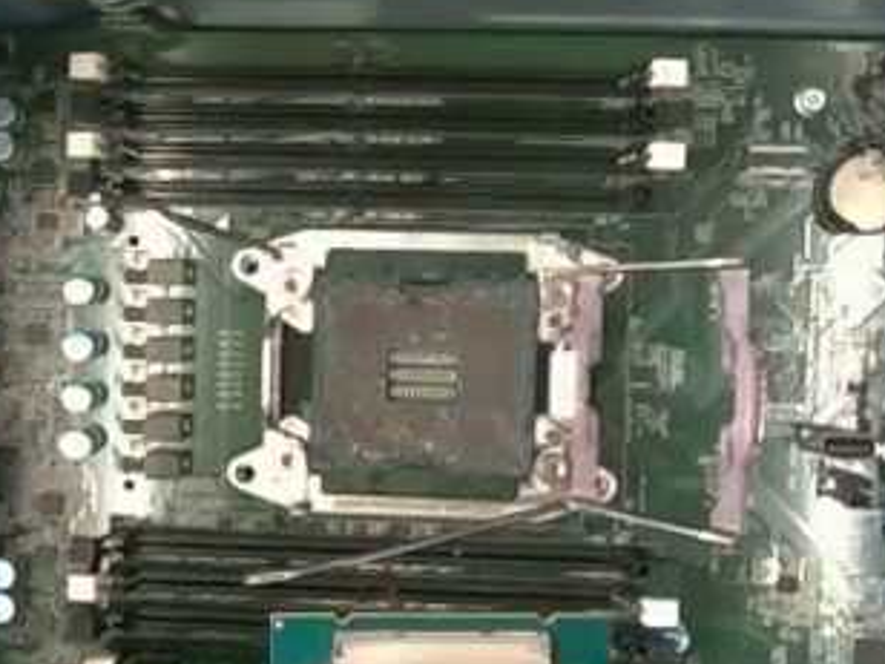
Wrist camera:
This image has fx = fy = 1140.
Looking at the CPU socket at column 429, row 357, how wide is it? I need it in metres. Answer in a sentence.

A grasp on the CPU socket at column 429, row 357 requires a jaw opening of about 0.087 metres.

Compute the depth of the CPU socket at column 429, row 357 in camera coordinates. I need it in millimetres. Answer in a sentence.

The CPU socket at column 429, row 357 is at a depth of 304 millimetres.

